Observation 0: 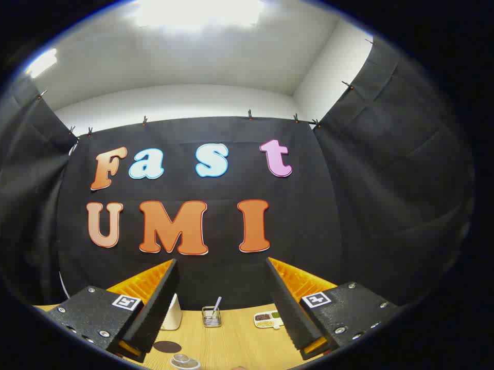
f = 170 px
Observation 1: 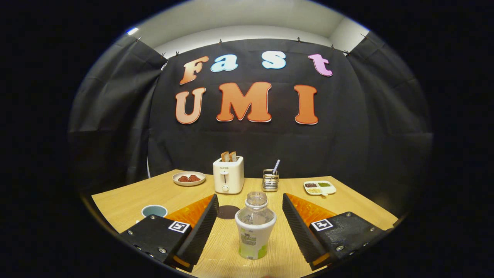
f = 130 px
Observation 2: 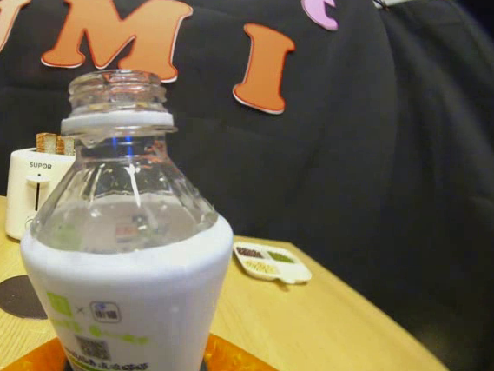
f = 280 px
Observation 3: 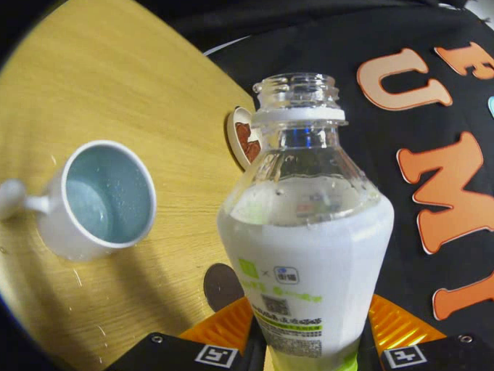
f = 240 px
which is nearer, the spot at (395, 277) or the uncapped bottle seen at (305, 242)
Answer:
uncapped bottle seen at (305, 242)
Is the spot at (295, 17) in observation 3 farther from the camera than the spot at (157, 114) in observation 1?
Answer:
no
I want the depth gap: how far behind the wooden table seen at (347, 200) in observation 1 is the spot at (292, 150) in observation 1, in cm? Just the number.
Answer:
37.5
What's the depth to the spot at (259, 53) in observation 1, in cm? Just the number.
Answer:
76.6
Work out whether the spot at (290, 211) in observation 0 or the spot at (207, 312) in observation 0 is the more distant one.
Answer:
spot at (290, 211) in observation 0
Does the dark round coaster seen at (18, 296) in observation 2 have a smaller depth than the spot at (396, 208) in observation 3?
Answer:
yes
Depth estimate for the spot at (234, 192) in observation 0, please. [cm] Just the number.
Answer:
86.7
